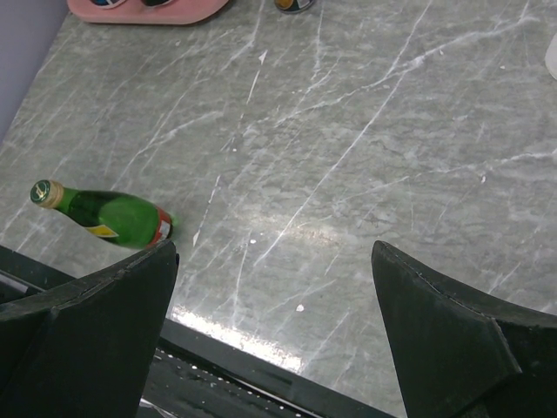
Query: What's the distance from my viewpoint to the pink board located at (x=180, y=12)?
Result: The camera is 58.7 centimetres from the pink board located at (x=180, y=12).
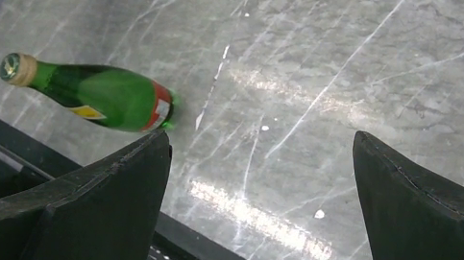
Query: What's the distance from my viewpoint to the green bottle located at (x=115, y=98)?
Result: The camera is 38.6 centimetres from the green bottle located at (x=115, y=98).
